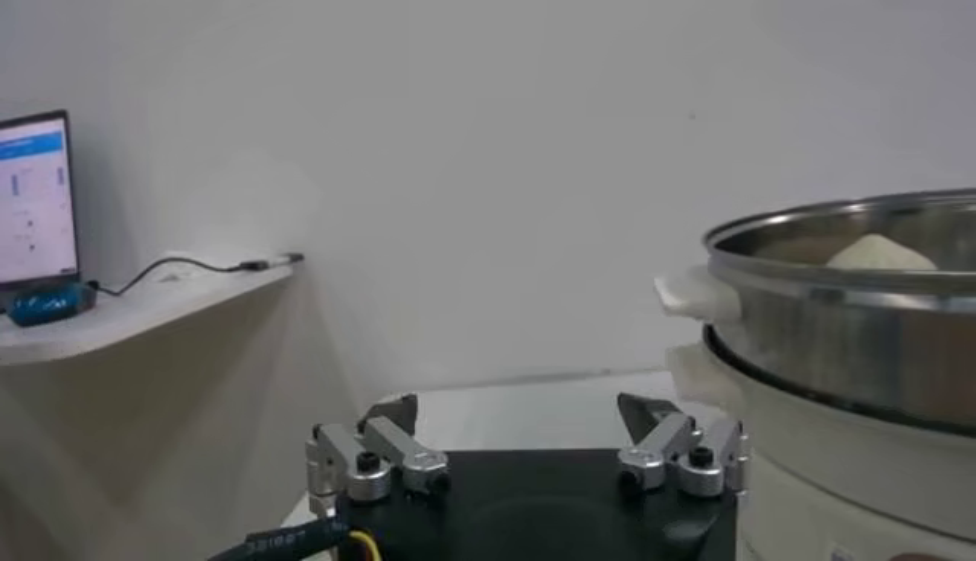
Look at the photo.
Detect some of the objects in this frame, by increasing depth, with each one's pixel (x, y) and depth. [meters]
- stainless steel steamer pot: [898, 346], 0.221 m
- white electric cooker: [827, 482], 0.270 m
- white steamed bun: [870, 252], 0.366 m

